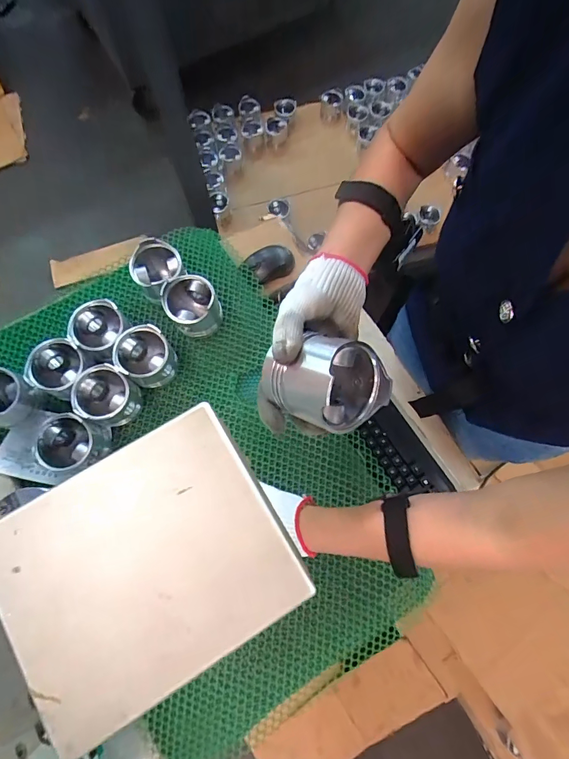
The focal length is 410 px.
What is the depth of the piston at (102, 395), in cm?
57.2
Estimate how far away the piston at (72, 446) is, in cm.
55.8
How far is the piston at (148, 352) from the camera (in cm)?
59.1
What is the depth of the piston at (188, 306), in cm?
61.0
